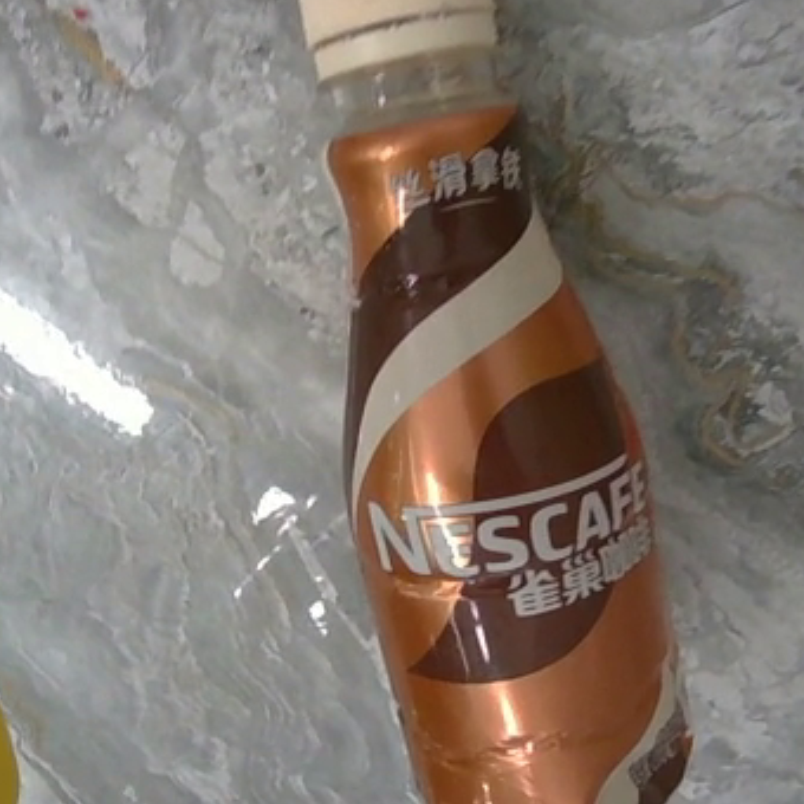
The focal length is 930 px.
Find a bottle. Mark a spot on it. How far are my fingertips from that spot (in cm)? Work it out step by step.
Where the fingertips would meet: at (460, 729), depth: about 9.3 cm
Bottle: at (497, 467), depth: about 14.9 cm
Forward = object depth - fingertip depth = 14.9 - 9.3 = 5.6 cm
Right of the fingertips: about 0.7 cm
Down from the fingertips: about -2.1 cm
Straight-line distance = sqrt(forward^2 + right^2 + down^2) = sqrt(5.6^2 + 0.7^2 + (-2.1)^2) = 6.0 cm
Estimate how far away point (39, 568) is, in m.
0.216
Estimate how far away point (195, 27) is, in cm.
17.3
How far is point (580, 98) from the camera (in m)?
0.180
